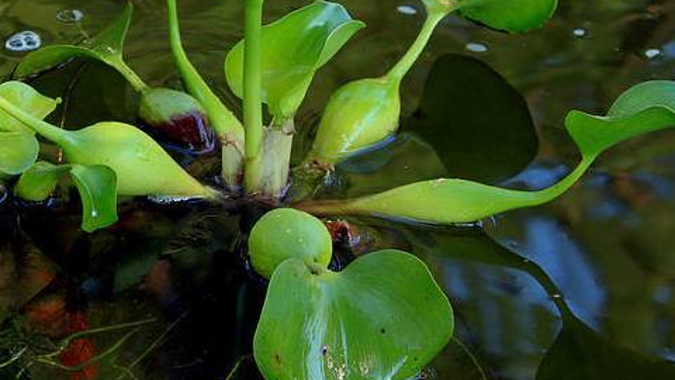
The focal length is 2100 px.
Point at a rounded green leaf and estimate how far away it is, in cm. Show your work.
Pixel: (350, 328)
Opposite edges: (255, 351), (449, 304)
Apparent span = √((449 - 255)² + (351 - 304)²) = 200 px
Real span ≈ 8.7 cm
Depth = focal length · real span / apparent span = 2100 · 8.7 / 200 = 91.3 cm
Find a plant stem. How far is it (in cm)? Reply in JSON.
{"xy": [253, 45], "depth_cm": 98.7}
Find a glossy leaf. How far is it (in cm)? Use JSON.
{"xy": [584, 133], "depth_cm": 99.0}
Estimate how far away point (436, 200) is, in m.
1.01
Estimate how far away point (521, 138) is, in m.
1.12
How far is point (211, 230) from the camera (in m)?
1.05
